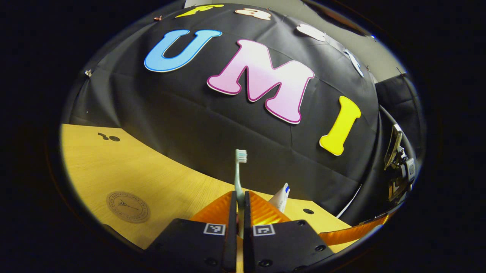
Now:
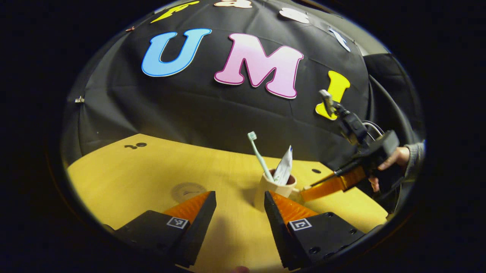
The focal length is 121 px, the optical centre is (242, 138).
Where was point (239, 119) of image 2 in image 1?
[224, 138]
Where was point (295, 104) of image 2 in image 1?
[297, 132]
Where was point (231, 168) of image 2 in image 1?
[196, 195]
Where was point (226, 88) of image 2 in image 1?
[218, 97]
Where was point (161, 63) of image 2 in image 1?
[162, 58]
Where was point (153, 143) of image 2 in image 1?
[126, 141]
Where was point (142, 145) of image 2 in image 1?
[114, 139]
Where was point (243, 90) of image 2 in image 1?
[237, 102]
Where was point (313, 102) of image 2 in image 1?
[318, 132]
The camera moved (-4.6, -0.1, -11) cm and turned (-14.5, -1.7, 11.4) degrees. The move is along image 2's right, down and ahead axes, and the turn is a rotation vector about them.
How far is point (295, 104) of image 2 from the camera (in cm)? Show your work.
Same point in image 1: (297, 132)
Lens distortion: too large to triangulate
Depth by eye ≈ 50.1 cm
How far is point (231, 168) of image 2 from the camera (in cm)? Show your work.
Same point in image 1: (196, 195)
Lens distortion: too large to triangulate
Depth by eye ≈ 43.7 cm
